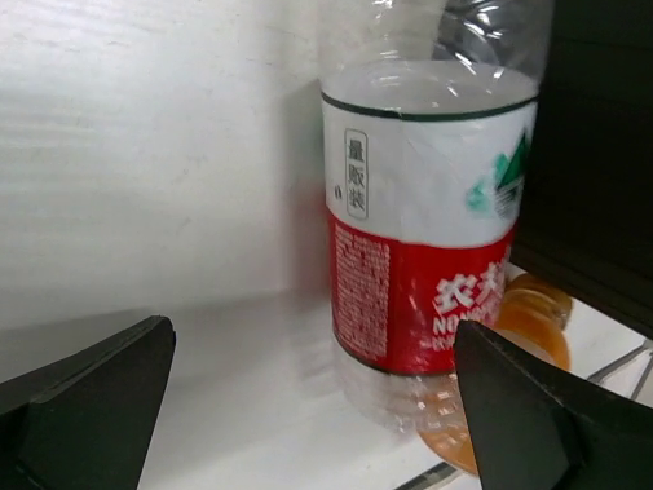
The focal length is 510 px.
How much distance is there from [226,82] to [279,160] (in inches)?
1.25

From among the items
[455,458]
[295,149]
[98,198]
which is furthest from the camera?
[455,458]

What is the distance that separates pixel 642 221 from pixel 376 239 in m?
0.084

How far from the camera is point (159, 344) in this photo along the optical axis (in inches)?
5.40

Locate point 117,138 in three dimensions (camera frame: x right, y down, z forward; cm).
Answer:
(-5.4, -2.7, 13.2)

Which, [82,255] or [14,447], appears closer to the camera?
[14,447]

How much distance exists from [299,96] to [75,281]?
0.283ft

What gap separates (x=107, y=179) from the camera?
5.28 inches

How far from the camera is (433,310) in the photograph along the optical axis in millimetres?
157

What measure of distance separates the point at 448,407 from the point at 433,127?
10.8 cm

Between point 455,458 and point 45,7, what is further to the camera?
point 455,458

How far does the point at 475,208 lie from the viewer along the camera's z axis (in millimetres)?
141

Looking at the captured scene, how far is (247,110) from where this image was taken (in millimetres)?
153

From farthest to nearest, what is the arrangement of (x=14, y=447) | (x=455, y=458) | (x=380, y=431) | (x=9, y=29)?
1. (x=380, y=431)
2. (x=455, y=458)
3. (x=9, y=29)
4. (x=14, y=447)

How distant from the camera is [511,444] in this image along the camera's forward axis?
101 mm

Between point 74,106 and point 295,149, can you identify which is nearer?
point 74,106

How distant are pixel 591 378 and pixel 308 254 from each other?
0.509 m

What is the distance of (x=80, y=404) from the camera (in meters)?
0.094

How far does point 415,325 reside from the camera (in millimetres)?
161

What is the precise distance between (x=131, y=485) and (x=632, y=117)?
171mm

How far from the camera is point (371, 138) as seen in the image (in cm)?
13.3

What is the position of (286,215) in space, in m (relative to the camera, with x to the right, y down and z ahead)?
(-0.014, -0.010, 0.179)

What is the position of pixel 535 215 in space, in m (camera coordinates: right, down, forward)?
(0.080, -0.011, 0.192)
